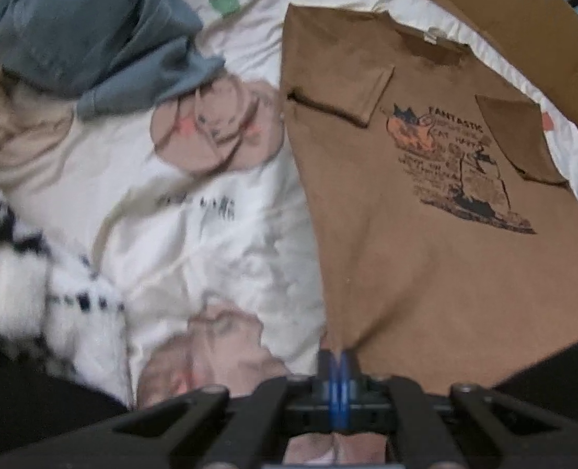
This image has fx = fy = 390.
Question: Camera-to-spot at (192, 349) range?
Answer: 0.358 meters

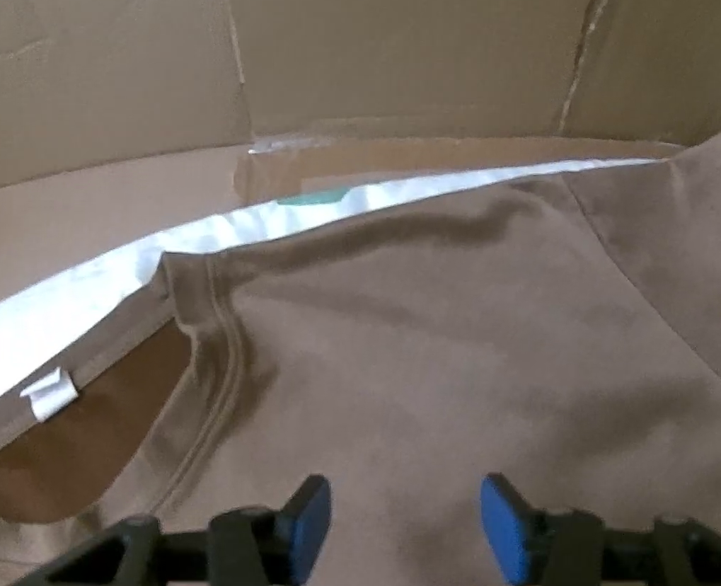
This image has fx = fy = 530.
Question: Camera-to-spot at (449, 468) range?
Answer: 0.194 meters

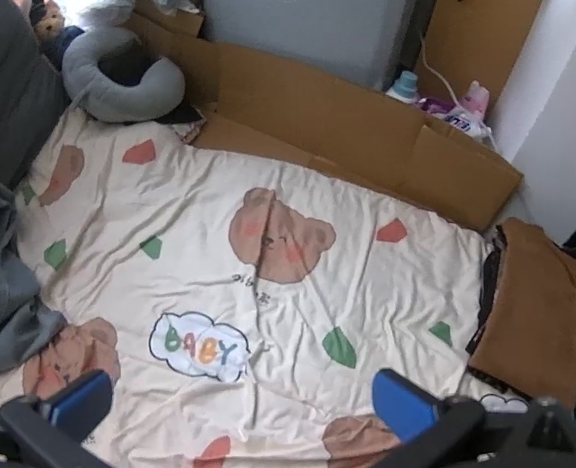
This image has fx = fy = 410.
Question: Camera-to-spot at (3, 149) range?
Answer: 0.646 meters

